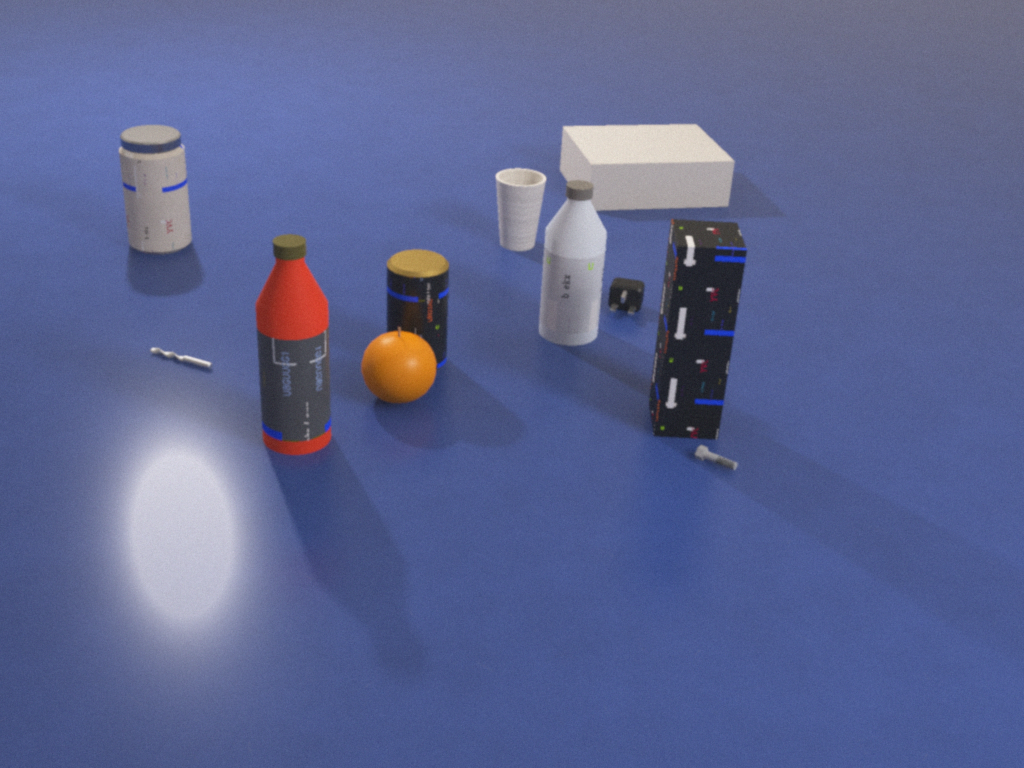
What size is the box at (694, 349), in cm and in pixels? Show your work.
Real size ~ 22.0 cm
Edges: (684, 437), (710, 221)
Apparent size = sqrt((710 - 684)**2 + (437 - 221)**2) = 218 px
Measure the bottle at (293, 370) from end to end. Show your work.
Real size ~ 21.5 cm
Edges: (287, 234), (298, 454)
Apparent size = sqrt((298 - 287)**2 + (454 - 234)**2) = 220 px
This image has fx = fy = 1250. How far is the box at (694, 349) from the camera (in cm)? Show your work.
Distance = focal length * real size / apparent size = 1250 * 22.0 / 218 = 126.1 cm
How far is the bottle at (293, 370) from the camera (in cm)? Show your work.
Distance = focal length * real size / apparent size = 1250 * 21.5 / 220 = 122.2 cm
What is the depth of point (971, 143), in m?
2.174
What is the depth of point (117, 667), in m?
0.943
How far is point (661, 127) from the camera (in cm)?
193.2
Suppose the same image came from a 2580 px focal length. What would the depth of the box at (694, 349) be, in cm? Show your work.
Distance = focal length * real size / apparent size = 2580 * 22.0 / 218 = 260.4 cm
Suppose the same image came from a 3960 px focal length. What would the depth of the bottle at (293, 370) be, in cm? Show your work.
Distance = focal length * real size / apparent size = 3960 * 21.5 / 220 = 387.0 cm
